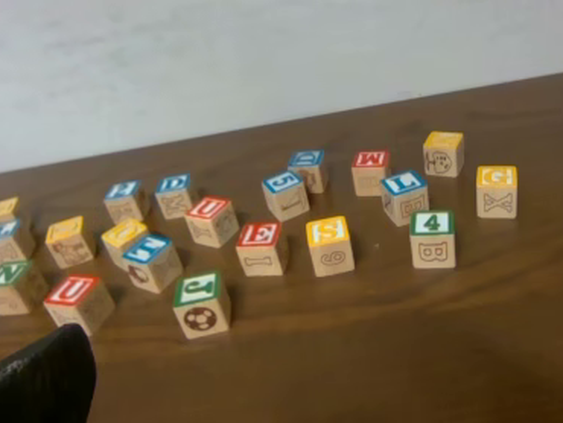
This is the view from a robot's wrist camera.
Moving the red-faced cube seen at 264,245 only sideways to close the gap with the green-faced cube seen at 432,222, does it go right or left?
Right

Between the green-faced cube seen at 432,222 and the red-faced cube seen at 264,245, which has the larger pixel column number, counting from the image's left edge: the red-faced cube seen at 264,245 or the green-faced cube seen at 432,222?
The green-faced cube

